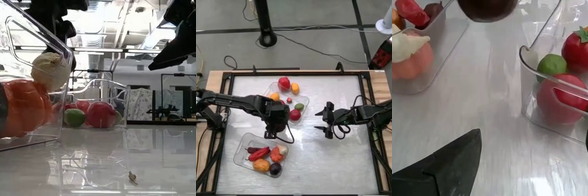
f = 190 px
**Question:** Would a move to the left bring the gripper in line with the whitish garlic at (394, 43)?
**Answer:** yes

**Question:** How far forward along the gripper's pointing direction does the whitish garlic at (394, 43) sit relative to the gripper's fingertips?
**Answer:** 123 millimetres

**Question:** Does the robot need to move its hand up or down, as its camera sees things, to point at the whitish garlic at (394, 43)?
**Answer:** up

